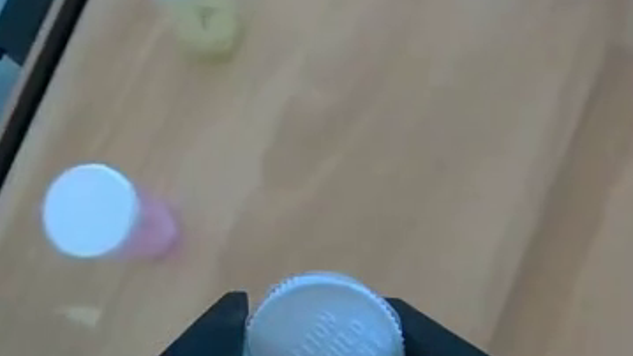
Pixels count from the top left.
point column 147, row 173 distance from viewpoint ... 21.8 cm.
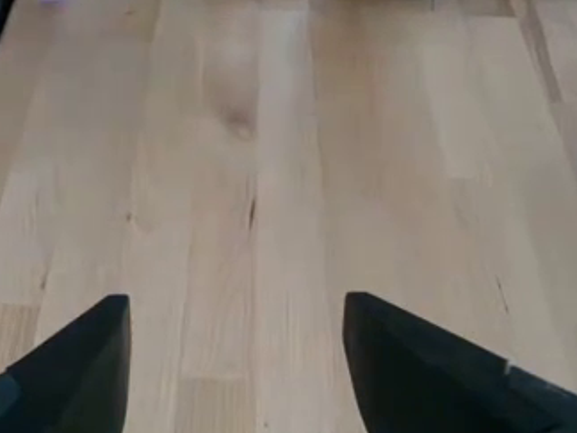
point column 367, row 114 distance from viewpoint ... 48.3 cm.
